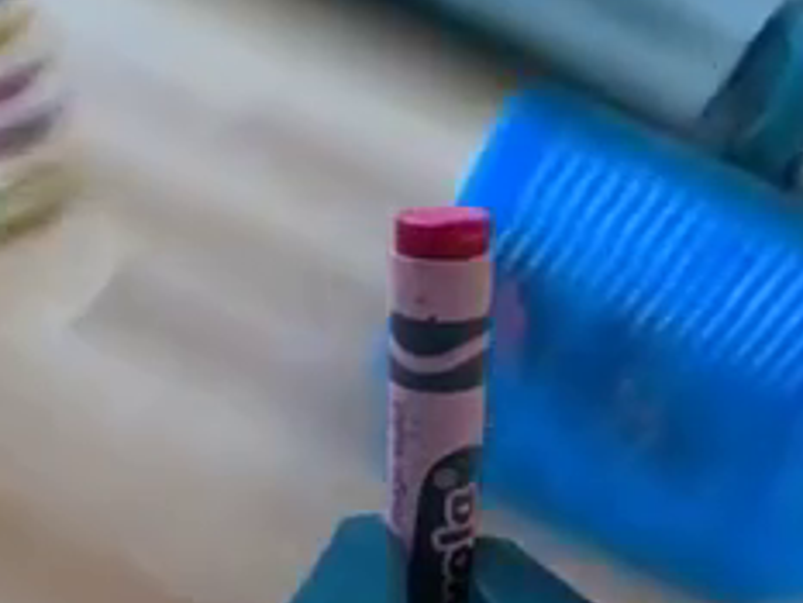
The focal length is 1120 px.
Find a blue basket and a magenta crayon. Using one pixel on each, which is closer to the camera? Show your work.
Blue basket: pixel (718, 335), depth ≈ 37.9 cm
Magenta crayon: pixel (442, 236), depth ≈ 9.0 cm
Depths: 9.0 < 37.9
Closer to the camera: magenta crayon
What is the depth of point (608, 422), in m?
0.373
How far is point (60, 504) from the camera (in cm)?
32.0
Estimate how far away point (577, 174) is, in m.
0.362
